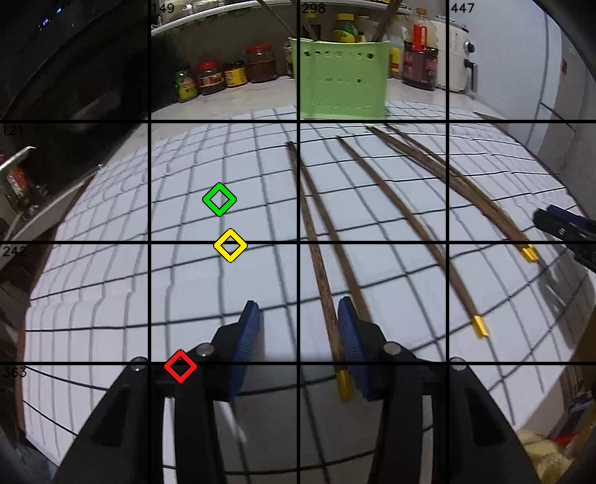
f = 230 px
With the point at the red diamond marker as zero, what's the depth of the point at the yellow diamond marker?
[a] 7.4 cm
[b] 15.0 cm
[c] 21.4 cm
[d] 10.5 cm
d
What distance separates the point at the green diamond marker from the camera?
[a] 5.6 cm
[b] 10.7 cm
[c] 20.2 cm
c
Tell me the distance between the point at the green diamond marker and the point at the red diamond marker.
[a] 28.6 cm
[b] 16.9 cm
b
